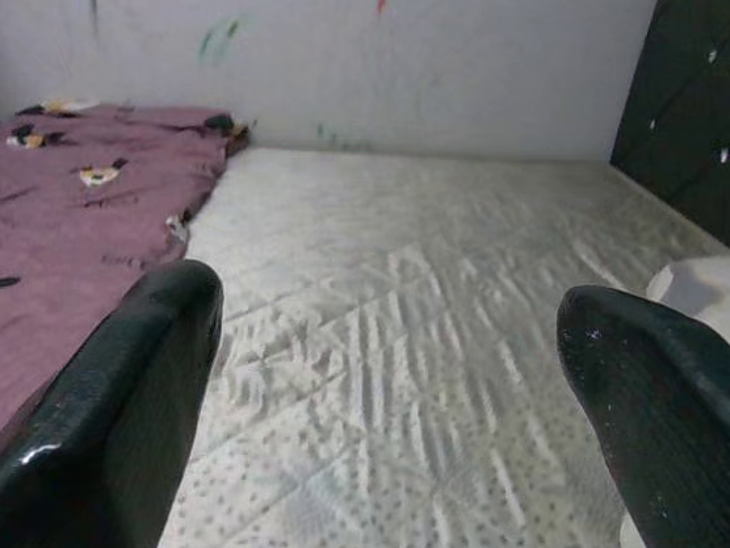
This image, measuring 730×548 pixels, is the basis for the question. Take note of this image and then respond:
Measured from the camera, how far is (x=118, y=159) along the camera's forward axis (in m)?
1.237

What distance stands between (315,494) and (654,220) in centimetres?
107.5

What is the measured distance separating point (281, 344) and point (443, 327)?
9.61 inches

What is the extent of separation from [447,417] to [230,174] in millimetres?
896

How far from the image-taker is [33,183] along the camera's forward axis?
1105 millimetres

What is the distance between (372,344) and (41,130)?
1.100m

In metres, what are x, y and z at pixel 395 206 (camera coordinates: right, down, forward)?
(0.069, -0.152, 1.206)

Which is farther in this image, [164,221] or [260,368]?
[164,221]

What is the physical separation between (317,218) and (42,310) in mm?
542

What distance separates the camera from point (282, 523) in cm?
51.4

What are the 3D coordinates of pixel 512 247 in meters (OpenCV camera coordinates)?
(0.295, -0.053, 1.074)

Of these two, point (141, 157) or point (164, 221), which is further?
point (141, 157)

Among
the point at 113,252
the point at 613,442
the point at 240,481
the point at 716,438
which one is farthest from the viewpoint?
the point at 113,252

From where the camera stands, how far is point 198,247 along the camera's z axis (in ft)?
3.208

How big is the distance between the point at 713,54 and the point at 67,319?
1378 millimetres

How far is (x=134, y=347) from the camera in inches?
2.70

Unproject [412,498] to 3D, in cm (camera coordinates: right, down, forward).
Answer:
(4.9, 22.9, 54.8)

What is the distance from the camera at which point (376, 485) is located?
0.559 meters

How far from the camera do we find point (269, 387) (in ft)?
2.214

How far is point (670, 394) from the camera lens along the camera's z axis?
0.071m

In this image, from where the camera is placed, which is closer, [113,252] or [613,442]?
[613,442]

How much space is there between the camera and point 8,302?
75.6cm

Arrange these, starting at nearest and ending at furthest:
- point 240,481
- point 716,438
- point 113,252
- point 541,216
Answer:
point 716,438 → point 240,481 → point 113,252 → point 541,216
